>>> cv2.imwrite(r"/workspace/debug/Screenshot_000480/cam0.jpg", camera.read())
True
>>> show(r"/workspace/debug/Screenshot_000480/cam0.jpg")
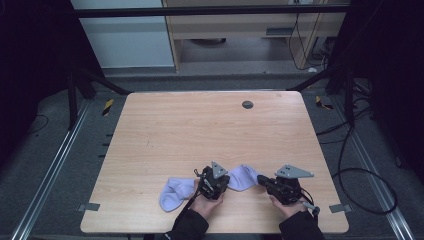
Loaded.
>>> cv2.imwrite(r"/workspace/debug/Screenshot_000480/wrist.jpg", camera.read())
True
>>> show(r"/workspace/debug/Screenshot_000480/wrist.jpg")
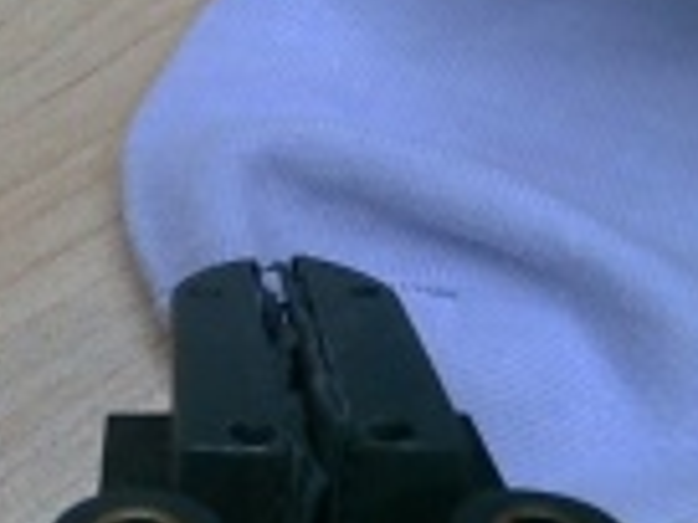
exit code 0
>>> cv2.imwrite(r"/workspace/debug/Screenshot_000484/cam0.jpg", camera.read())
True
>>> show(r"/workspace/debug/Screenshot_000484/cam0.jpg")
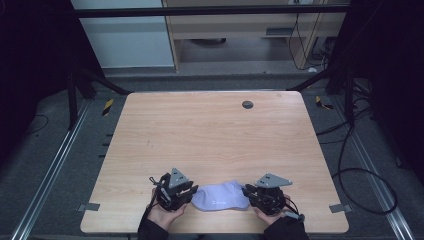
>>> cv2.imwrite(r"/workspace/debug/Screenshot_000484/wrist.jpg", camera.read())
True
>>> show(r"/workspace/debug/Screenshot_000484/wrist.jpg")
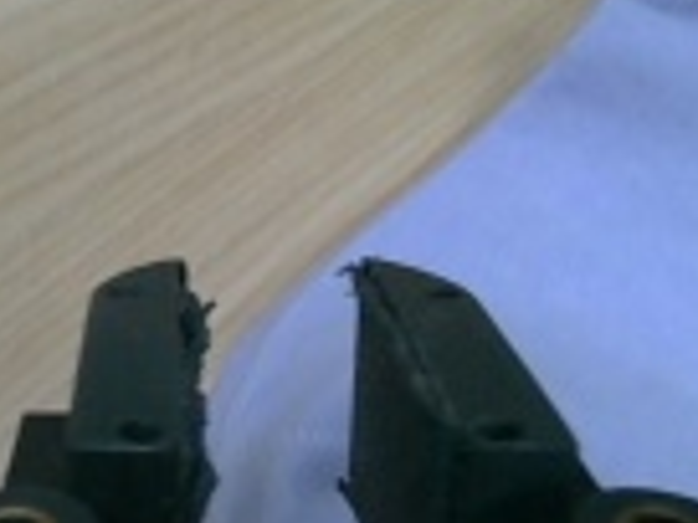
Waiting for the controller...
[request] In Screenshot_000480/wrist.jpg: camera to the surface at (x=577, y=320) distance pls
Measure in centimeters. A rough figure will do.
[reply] About 11 centimeters.
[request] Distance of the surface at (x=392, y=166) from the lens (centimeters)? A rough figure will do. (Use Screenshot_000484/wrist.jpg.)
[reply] 19 centimeters or so.
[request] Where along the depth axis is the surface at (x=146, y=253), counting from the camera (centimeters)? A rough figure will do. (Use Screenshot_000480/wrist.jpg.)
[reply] The depth is 11 centimeters.
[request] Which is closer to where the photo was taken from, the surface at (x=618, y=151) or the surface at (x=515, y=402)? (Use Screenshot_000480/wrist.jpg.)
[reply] It looks like the surface at (x=515, y=402) is nearer.
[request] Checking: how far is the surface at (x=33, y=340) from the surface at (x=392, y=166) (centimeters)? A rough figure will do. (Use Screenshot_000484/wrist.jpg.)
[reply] Roughly 7 centimeters in a straight line.
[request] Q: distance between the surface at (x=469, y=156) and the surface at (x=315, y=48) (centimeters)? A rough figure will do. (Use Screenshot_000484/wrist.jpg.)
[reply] Roughly 3 centimeters in a straight line.
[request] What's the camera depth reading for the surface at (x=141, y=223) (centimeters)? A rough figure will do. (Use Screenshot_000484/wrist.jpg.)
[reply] It's about 17 centimeters away.
